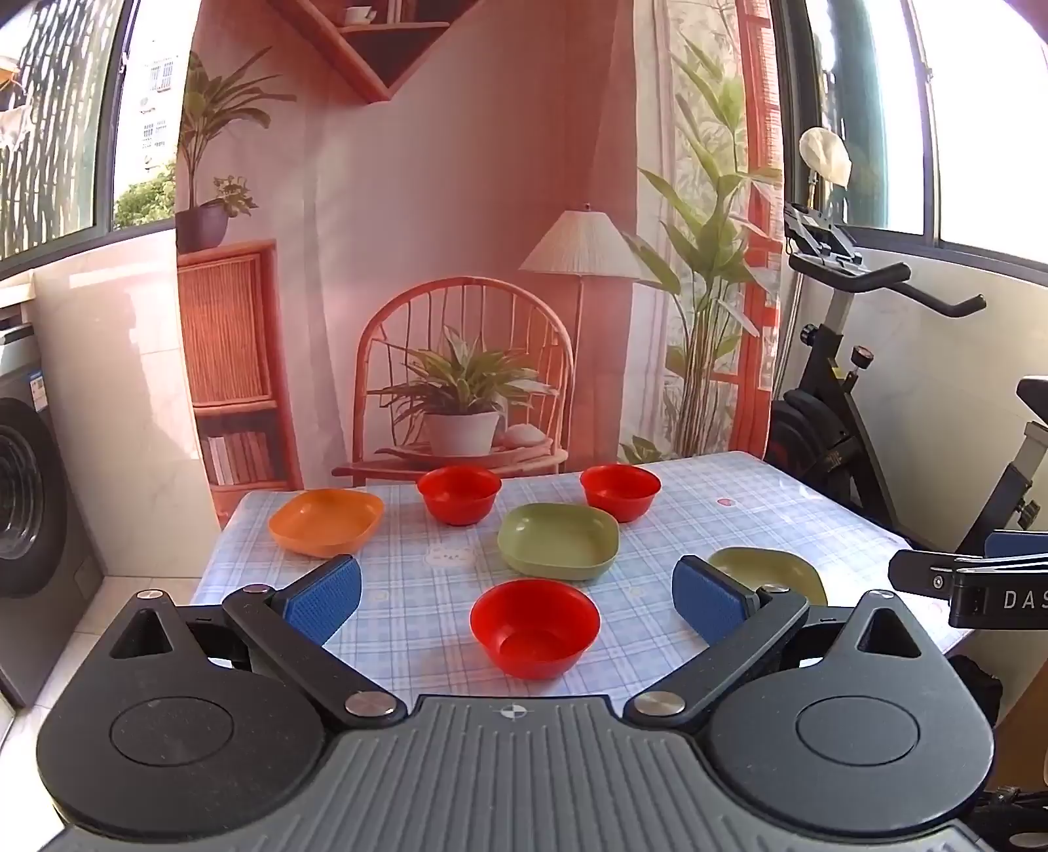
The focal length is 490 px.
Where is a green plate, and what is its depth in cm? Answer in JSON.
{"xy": [559, 539], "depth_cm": 60.3}
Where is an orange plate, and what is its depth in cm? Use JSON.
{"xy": [326, 522], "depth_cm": 63.6}
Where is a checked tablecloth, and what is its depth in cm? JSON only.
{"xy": [754, 518], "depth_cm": 66.1}
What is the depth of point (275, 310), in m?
0.754
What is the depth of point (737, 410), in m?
1.030
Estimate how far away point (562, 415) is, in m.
0.961
